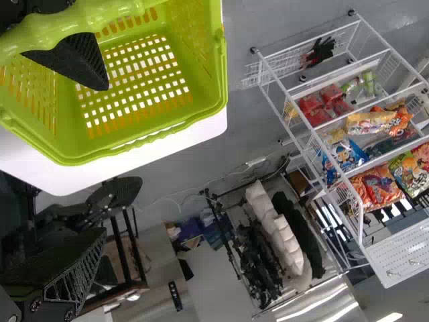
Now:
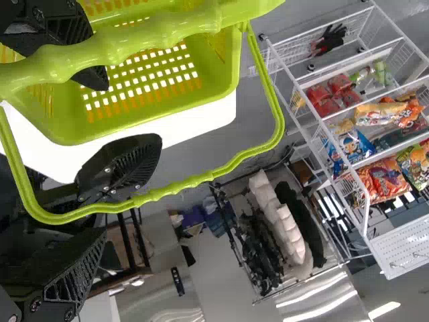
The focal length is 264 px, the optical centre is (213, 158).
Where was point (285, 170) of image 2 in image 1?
[281, 181]
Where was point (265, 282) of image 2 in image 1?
[264, 294]
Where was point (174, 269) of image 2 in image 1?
[172, 283]
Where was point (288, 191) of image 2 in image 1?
[285, 201]
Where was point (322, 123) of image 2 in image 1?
[314, 133]
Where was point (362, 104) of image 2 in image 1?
[353, 113]
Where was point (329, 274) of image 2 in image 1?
[329, 285]
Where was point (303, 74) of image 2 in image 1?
[294, 85]
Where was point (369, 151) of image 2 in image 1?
[361, 159]
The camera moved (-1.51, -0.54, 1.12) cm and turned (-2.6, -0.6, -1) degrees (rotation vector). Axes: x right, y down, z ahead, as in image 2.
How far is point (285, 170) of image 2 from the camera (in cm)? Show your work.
Same point in image 1: (281, 181)
Lens distortion: small
Without the rotation = (281, 181) rotated by (2.6, 0.6, 1) degrees = (283, 170)
Parallax in x = 283 - 285 = -2 px, too small to triangulate
Estimated depth ≈ 396.5 cm
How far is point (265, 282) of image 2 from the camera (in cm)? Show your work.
Same point in image 1: (264, 294)
Lens distortion: small
Without the rotation = (264, 294) rotated by (2.6, 0.6, 1) degrees = (263, 280)
Parallax in x = 263 - 265 = -2 px, too small to triangulate
Estimated depth ≈ 289.7 cm
